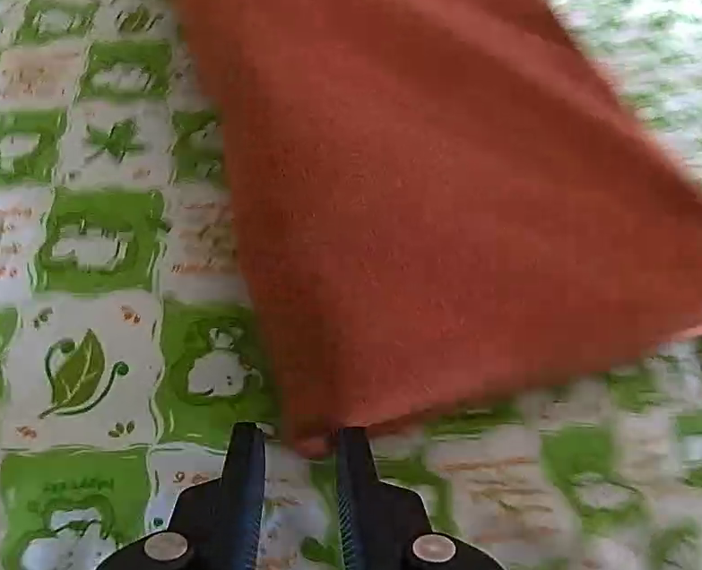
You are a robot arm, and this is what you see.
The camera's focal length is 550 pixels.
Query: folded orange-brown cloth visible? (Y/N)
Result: Y
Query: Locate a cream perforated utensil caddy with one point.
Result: not in frame
